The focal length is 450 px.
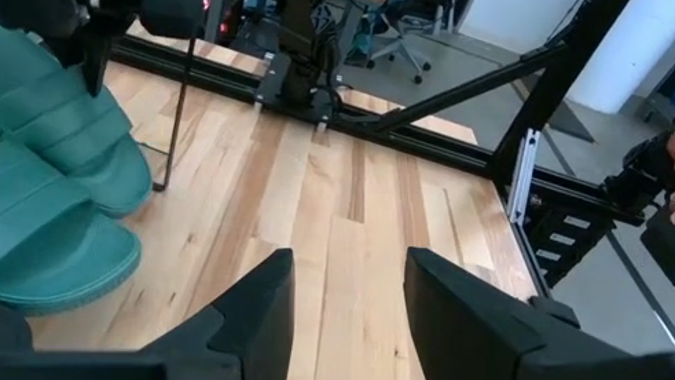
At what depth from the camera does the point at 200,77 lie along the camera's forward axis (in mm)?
698

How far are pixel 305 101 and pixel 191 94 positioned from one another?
0.177 meters

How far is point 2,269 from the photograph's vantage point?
276 mm

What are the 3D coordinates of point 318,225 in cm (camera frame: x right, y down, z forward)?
(-2.4, 4.2, 53.7)

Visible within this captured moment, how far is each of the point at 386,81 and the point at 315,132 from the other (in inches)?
105.48

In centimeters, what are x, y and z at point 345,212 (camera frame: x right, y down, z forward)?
(0.9, 2.9, 57.2)

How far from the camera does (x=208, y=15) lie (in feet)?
6.623

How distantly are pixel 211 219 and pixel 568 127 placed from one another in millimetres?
4077

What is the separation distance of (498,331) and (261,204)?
479 mm

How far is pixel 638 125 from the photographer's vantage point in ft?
15.365

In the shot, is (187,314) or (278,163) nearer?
(187,314)

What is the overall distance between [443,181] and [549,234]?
0.261 metres

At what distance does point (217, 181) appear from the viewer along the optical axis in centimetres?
53.5

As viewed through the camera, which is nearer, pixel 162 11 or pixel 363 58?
pixel 162 11

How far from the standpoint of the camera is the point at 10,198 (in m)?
0.283

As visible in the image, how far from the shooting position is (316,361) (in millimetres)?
391

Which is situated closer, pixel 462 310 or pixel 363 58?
pixel 462 310

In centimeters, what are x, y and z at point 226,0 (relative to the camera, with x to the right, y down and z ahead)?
(-52.2, -88.3, 204.4)

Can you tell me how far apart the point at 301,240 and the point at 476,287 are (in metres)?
0.428

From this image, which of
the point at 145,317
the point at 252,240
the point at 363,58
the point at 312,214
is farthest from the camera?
the point at 363,58

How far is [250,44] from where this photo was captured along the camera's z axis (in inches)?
106.59

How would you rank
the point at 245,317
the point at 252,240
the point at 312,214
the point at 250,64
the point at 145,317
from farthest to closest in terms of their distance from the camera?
1. the point at 250,64
2. the point at 312,214
3. the point at 252,240
4. the point at 145,317
5. the point at 245,317

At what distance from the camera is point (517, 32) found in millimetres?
4697
